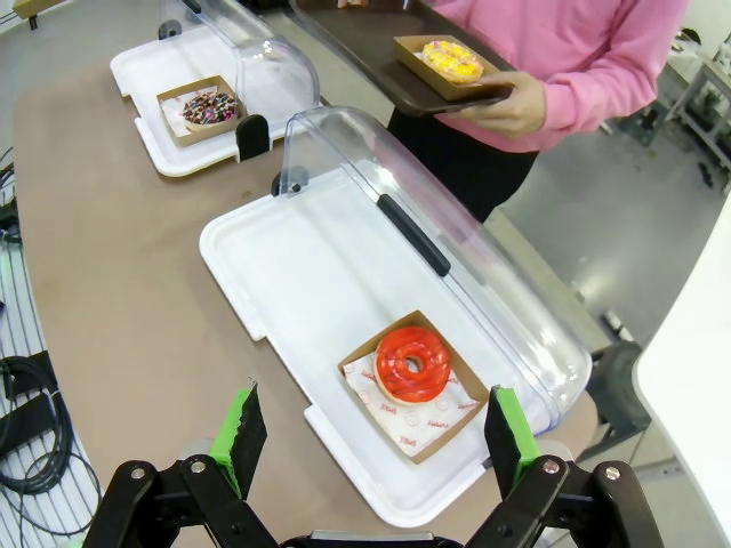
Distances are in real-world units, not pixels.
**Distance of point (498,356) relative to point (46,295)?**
Straight line: 63.5 cm.

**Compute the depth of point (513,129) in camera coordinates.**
46.6 cm from the camera.

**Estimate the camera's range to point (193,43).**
It's about 75.4 cm away.

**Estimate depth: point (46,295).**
Roughly 45.3 cm from the viewpoint.

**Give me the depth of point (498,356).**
Looks like 53.3 cm.

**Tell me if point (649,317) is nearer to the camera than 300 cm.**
Yep.

